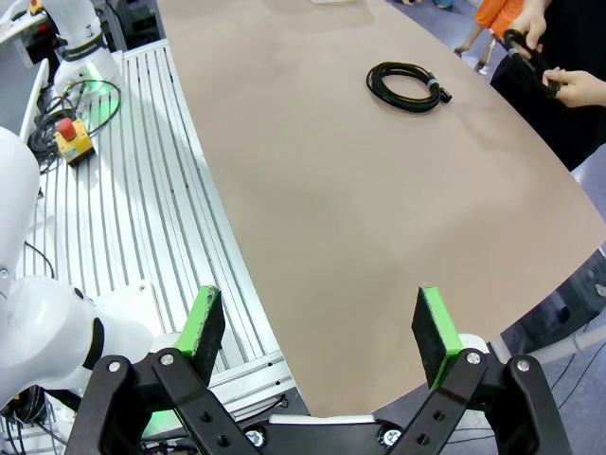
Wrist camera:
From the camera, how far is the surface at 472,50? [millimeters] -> About 2343mm.
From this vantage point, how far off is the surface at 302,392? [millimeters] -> About 327mm.
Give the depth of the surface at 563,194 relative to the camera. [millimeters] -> About 470mm.
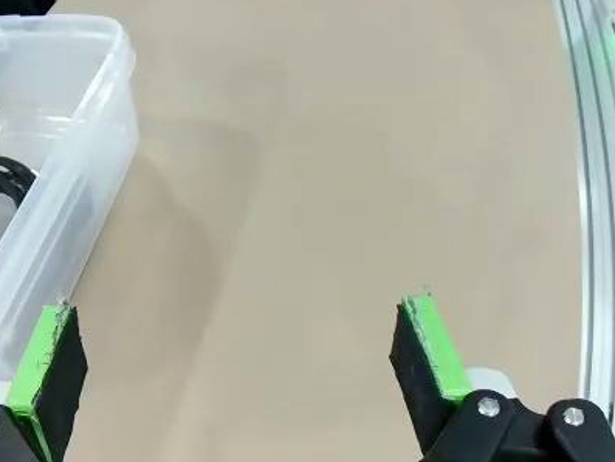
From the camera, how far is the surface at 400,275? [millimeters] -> About 404mm.
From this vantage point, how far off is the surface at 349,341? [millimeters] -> About 379mm.
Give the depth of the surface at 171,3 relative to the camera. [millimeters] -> About 592mm.
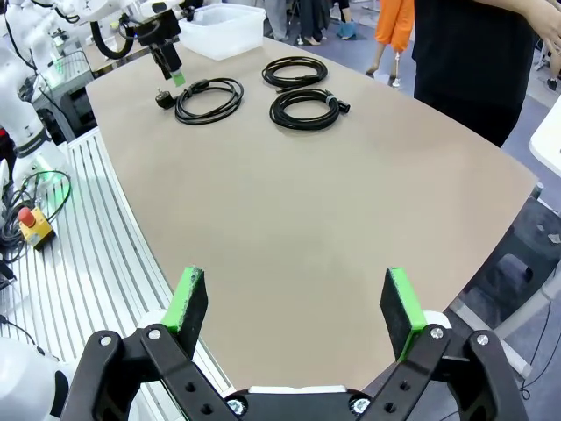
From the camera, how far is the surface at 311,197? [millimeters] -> About 457mm.
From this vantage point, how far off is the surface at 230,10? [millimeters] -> About 938mm.
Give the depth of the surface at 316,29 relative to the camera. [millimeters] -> About 3028mm.
